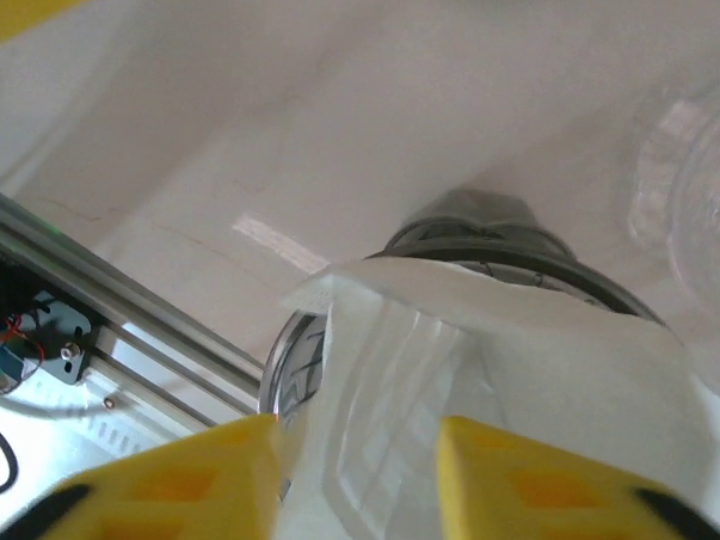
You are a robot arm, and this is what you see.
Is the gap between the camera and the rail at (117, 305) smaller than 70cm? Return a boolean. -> true
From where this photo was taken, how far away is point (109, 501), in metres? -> approximately 0.060m
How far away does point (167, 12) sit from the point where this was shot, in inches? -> approximately 10.7in
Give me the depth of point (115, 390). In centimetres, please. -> approximately 36.8cm
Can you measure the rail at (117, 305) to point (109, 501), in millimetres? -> approximately 319mm
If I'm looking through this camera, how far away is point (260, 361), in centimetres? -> approximately 32.6cm
